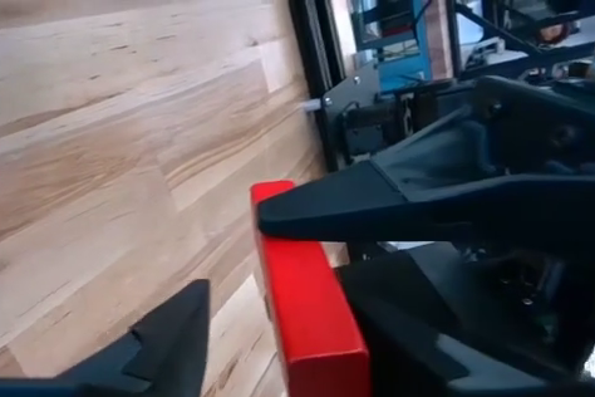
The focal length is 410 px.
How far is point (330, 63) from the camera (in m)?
0.472
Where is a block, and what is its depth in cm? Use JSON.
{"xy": [310, 319], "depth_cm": 8.0}
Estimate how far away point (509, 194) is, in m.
0.100
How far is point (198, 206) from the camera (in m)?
0.306
